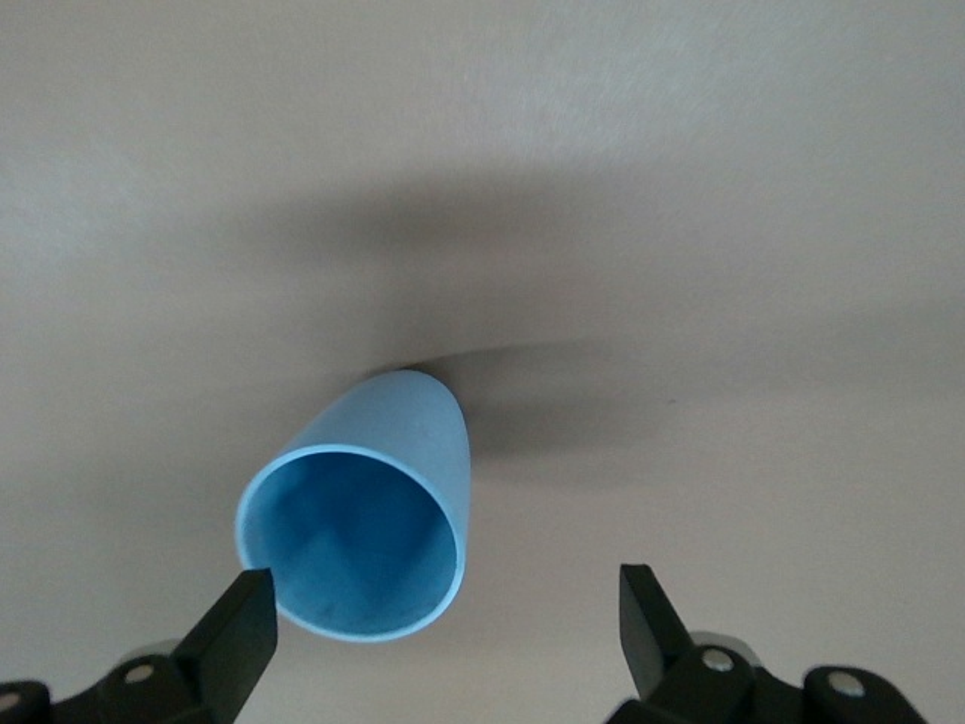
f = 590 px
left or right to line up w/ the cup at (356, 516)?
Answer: Left.
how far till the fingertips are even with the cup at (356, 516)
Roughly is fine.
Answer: Roughly 9cm.
